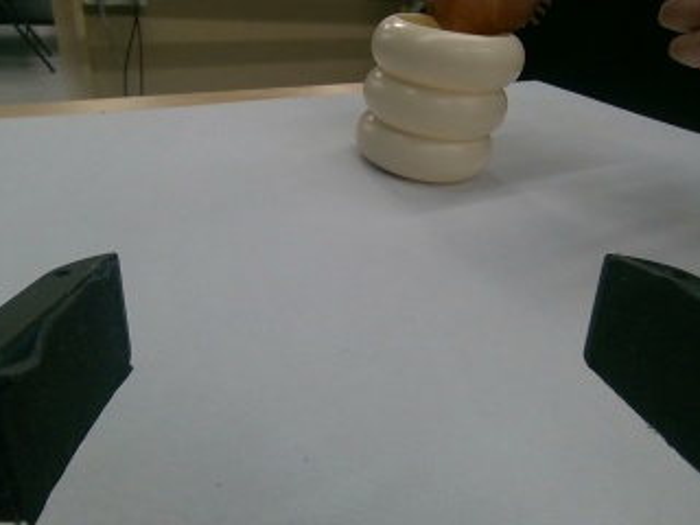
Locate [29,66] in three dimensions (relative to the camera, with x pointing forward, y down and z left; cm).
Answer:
(262.6, -116.0, 189.2)

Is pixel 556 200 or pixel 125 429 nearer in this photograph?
pixel 125 429

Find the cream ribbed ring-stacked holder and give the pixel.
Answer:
(434, 99)

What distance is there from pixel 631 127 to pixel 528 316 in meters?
0.421

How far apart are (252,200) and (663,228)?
0.940ft

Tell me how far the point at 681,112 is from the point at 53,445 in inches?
31.28

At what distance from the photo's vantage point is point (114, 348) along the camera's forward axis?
0.273 ft

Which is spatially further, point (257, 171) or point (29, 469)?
point (257, 171)

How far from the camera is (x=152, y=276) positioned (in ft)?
0.723

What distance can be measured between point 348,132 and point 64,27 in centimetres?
150.5

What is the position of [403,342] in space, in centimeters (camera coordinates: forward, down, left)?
(21.3, 3.5, -2.3)

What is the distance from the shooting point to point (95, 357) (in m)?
0.076

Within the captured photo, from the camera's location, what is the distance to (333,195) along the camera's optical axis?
0.318 m

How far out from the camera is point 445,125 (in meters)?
0.323

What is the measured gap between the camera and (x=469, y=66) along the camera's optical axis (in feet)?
0.995

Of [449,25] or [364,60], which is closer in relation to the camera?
[449,25]

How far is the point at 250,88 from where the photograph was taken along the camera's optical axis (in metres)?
1.611

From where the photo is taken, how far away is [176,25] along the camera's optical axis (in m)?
1.397
